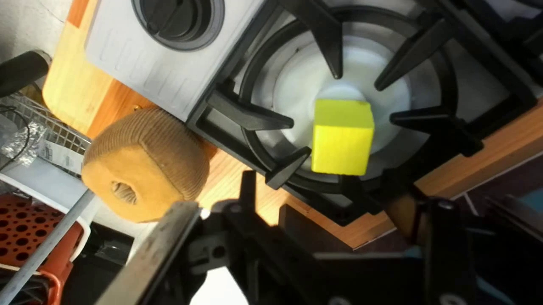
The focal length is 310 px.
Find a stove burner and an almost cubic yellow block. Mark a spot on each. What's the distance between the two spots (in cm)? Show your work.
Stove burner: at (360, 62), depth ≈ 15.3 cm
Almost cubic yellow block: at (342, 138), depth ≈ 14.8 cm
Gap across the image ≈ 3.9 cm
Depth gap = 15.3 - 14.8 = 0.5 cm
Straight-line distance = √(gap across the image² + depth gap²) = √(3.9² + 0.5²) = 3.9 cm
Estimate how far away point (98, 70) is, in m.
0.20
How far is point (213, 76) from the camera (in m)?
0.18
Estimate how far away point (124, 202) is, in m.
0.19
